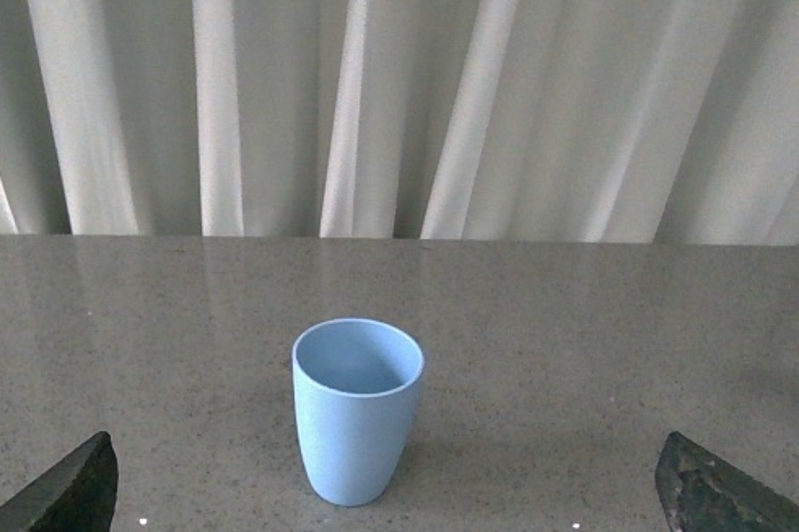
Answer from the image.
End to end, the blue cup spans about 0.117 meters.
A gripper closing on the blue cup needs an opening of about 0.068 meters.
